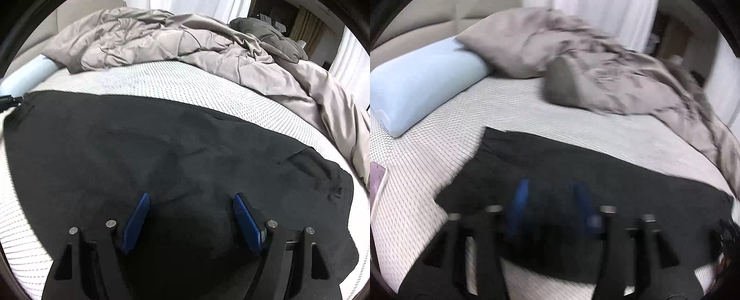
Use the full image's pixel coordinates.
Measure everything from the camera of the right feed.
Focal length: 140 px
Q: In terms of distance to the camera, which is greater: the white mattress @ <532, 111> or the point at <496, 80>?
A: the point at <496, 80>
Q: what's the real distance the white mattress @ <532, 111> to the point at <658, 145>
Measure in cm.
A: about 40.1 cm
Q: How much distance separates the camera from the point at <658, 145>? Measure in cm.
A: about 35.8 cm
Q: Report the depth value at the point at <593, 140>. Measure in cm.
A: about 31.0 cm
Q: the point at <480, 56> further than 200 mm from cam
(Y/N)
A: Y
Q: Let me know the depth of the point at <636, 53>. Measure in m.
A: about 0.483 m
